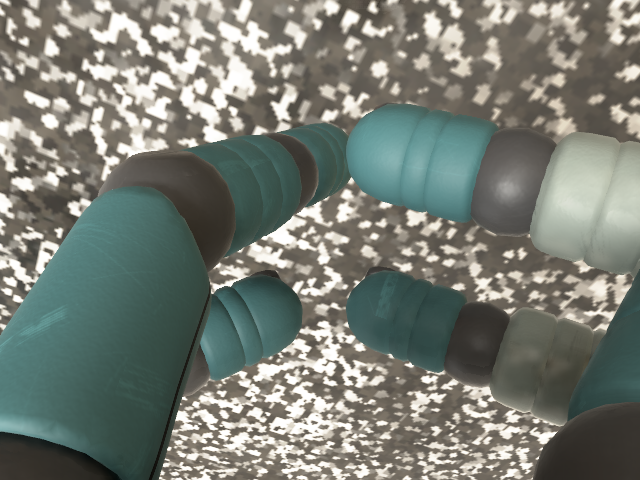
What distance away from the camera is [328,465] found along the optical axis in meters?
0.34

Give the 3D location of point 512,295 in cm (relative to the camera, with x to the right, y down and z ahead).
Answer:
(8.3, 2.4, 24.8)

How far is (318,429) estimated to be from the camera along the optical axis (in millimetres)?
316

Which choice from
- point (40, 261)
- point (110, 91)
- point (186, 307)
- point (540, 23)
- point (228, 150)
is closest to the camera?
point (186, 307)

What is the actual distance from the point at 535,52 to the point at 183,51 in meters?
0.11

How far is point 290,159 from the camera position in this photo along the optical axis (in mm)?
98

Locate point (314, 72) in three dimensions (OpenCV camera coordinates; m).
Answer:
(-0.002, -0.055, 0.190)

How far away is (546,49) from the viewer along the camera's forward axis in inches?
7.15

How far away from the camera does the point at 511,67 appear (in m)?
0.19

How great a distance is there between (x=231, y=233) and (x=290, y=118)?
126mm

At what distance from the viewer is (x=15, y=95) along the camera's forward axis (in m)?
0.20

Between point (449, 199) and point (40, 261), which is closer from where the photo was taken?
point (449, 199)

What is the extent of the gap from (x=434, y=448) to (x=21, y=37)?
279 mm

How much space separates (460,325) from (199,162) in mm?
56

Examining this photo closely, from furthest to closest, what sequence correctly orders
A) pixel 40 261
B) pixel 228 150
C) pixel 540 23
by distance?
pixel 40 261
pixel 540 23
pixel 228 150

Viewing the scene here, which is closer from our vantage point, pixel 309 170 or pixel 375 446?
pixel 309 170

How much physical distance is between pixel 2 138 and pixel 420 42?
0.15 m

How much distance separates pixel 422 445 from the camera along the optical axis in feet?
1.05

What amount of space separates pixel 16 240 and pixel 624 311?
241 millimetres

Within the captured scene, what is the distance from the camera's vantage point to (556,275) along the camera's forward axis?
0.786ft

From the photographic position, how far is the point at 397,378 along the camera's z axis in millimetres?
286

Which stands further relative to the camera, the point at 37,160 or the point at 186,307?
the point at 37,160

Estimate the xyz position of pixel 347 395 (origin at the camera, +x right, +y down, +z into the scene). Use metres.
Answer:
(0.014, 0.080, 0.296)
